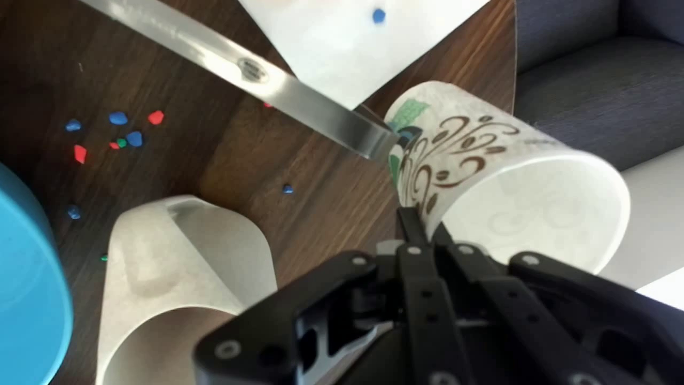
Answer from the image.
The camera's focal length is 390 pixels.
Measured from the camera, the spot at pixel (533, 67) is 105.3 cm away.
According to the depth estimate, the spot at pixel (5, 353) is 21.5 cm from the camera.
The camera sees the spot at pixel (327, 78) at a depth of 23.3 cm.
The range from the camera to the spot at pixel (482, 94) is 27.0 cm.
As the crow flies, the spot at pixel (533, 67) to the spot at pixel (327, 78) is 100.7 cm.
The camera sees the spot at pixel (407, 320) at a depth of 8.8 cm.
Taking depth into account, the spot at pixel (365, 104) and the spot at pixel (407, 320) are 18.1 cm apart.
